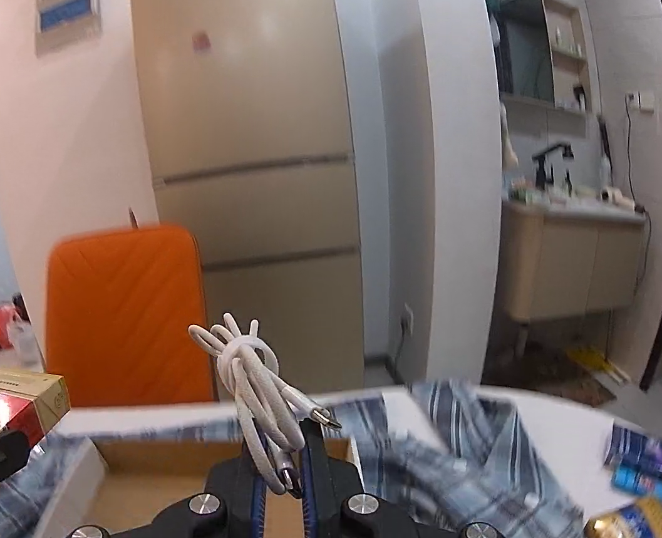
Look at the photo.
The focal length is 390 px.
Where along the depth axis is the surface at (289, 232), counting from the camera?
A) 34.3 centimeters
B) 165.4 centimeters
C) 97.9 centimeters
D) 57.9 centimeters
C
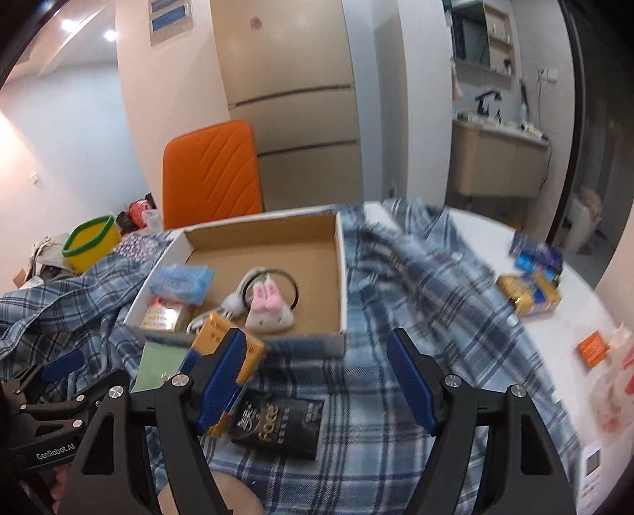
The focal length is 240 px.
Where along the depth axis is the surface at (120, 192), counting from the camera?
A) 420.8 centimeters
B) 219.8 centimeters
B
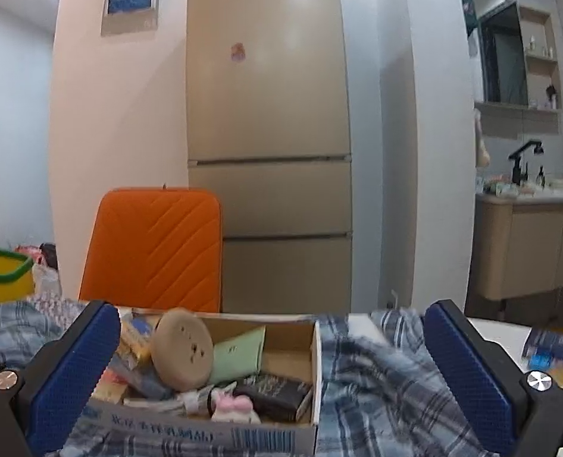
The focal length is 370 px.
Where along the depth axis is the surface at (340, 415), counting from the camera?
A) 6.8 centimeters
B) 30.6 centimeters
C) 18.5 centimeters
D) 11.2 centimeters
B
